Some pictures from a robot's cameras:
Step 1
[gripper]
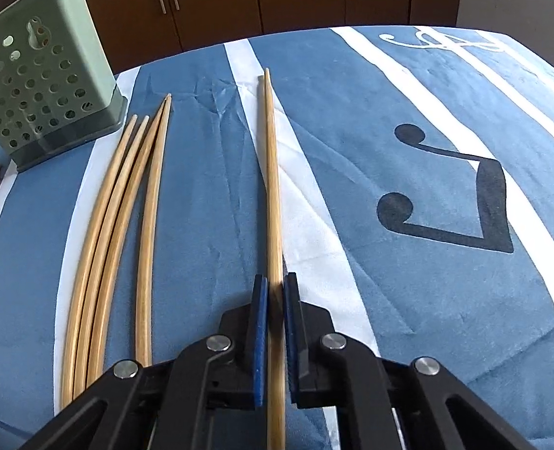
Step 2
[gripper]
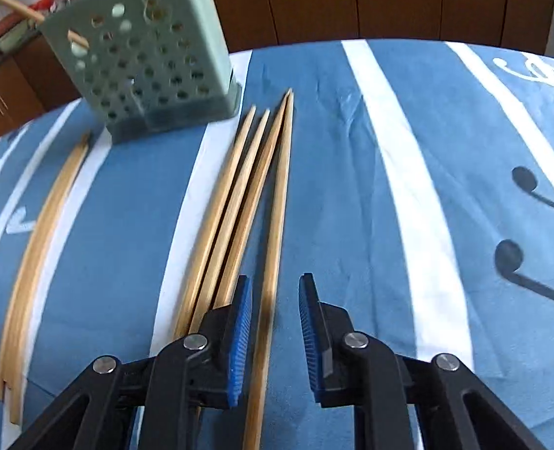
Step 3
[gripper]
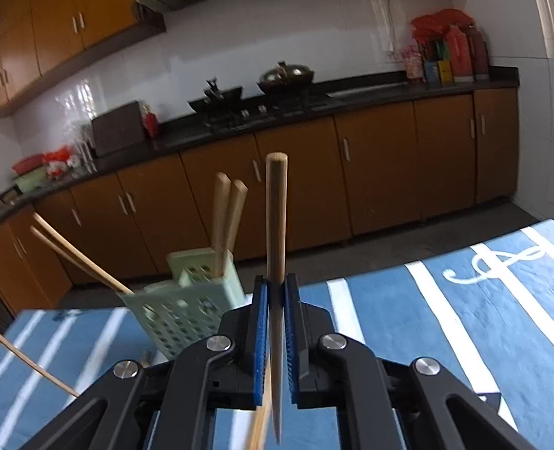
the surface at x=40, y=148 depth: 1.89 m
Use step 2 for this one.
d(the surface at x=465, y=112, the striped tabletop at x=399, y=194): 0.11 m
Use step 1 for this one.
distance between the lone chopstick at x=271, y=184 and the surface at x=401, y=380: 0.12 m
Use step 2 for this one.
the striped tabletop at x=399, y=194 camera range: 0.17 m
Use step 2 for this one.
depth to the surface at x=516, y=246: 0.13 m
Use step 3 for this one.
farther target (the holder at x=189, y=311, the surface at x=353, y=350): the holder at x=189, y=311
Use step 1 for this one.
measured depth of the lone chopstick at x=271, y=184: 0.16 m
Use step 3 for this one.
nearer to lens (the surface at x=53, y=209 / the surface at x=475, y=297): the surface at x=475, y=297
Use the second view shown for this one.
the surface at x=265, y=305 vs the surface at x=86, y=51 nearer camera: the surface at x=265, y=305
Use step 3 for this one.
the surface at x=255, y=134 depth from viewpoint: 1.35 m
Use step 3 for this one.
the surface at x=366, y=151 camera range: 1.39 m
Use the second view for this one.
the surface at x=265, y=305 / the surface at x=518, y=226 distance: 0.15 m
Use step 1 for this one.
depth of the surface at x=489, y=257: 0.13 m
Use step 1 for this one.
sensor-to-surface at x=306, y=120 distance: 0.20 m
